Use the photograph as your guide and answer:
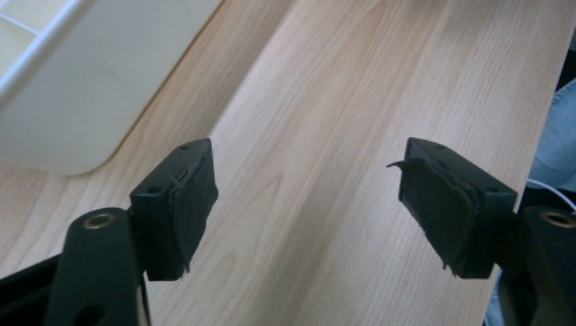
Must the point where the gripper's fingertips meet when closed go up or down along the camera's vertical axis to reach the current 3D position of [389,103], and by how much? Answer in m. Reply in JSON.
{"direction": "up", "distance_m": 0.038}

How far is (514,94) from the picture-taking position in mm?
182

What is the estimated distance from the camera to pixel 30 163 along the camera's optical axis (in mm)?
132

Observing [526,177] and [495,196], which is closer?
[495,196]

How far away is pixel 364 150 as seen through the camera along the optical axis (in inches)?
6.75

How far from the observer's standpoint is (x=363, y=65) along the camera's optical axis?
187 mm

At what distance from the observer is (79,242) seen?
6.2 centimetres

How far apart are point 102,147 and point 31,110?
0.161 feet

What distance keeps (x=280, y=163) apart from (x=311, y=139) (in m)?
0.024

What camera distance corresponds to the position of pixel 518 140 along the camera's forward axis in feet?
0.567

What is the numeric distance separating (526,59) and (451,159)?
16.2 cm

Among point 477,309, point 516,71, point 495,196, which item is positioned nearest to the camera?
point 495,196

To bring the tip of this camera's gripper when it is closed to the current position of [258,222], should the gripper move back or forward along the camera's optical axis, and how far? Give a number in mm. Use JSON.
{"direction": "forward", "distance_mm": 48}

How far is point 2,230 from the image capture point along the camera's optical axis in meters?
0.159

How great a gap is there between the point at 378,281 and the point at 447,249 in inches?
3.18

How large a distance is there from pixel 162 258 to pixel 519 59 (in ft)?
0.765

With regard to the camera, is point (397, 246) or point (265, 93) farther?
point (265, 93)

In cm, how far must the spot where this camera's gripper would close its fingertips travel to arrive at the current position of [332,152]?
6.2

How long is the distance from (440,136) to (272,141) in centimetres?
10.0

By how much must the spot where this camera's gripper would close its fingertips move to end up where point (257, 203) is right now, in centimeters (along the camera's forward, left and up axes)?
(5.1, 2.7, -2.0)

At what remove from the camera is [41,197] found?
0.538ft

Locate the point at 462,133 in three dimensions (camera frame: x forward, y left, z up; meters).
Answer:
(0.174, -0.104, 0.018)

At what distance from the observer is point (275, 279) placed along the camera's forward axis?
152 millimetres

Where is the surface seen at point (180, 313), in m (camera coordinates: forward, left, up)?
(0.147, 0.054, -0.075)

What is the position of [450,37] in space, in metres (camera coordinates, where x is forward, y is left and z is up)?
(0.193, -0.107, 0.083)

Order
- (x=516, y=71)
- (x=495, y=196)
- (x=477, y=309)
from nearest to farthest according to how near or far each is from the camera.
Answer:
(x=495, y=196) → (x=477, y=309) → (x=516, y=71)

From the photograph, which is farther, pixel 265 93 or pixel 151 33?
pixel 265 93
